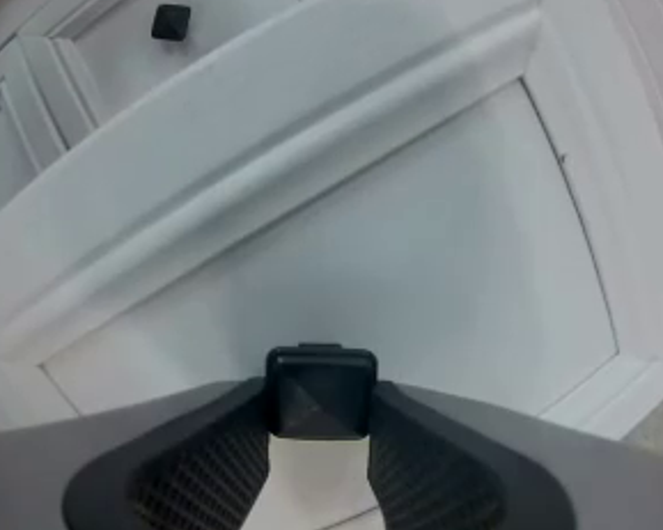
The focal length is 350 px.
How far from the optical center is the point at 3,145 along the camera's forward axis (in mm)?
243

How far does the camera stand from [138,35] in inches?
9.16

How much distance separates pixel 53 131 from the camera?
245mm

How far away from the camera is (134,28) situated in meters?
0.230

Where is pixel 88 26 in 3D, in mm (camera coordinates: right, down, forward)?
(-217, -204, 224)

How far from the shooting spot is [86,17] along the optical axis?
219mm

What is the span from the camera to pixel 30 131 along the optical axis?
24.2 centimetres

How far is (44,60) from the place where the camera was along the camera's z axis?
0.225 m

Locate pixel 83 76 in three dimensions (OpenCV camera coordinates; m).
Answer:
(-0.218, -0.158, 0.235)

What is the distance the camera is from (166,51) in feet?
0.785

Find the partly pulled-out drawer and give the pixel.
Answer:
(361,216)
